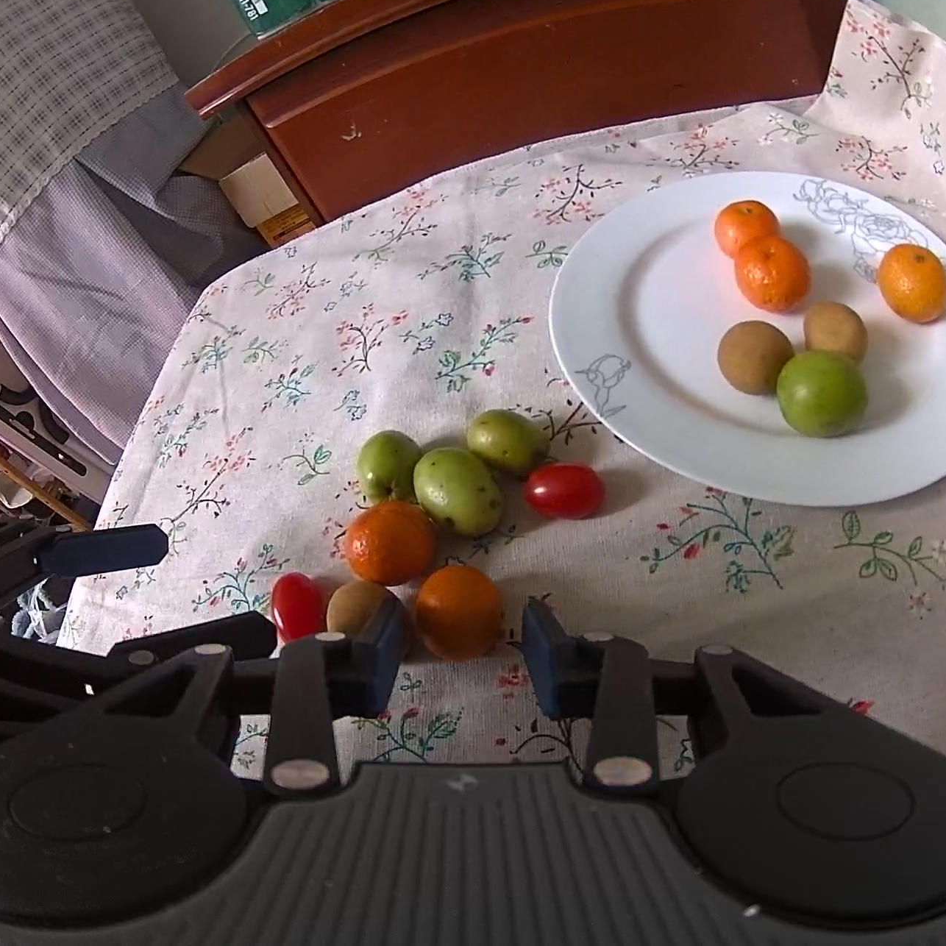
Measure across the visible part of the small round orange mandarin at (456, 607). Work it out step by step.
Actual size ~ 2.7 cm
Opposite edges: (456, 565), (456, 661)
Size in pixels = 661 - 565 = 96 px
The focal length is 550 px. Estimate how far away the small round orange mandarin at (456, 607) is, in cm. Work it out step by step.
Distance = focal length * actual size / size in pixels = 550 * 2.7 / 96 = 15.5 cm
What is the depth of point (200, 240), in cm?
52.4
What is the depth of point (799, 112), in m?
0.254
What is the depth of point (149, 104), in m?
0.446
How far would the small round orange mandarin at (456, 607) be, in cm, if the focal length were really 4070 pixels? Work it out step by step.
Distance = focal length * actual size / size in pixels = 4070 * 2.7 / 96 = 114.5 cm
